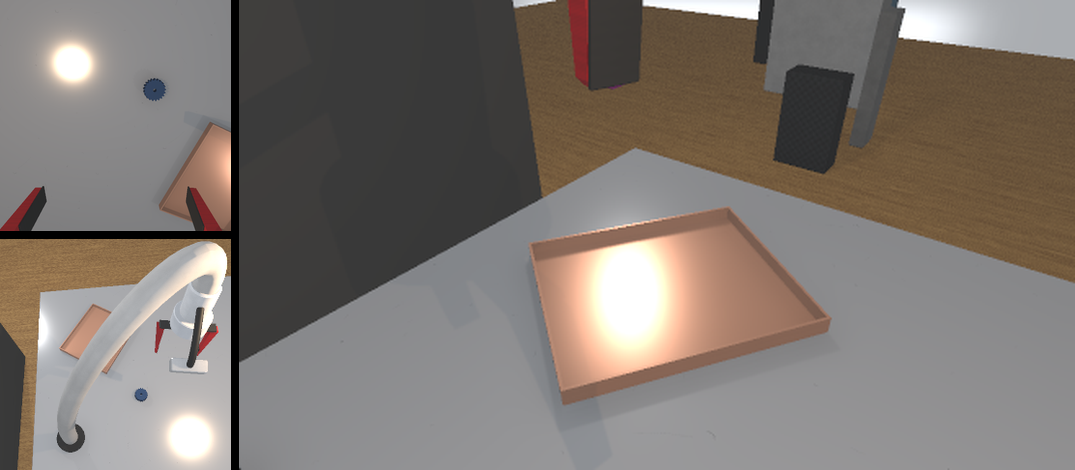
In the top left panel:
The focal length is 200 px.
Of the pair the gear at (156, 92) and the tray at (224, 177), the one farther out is the tray.
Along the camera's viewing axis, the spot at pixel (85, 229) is 52.7 centimetres out.
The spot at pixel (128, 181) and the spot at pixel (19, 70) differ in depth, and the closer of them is the spot at pixel (19, 70).
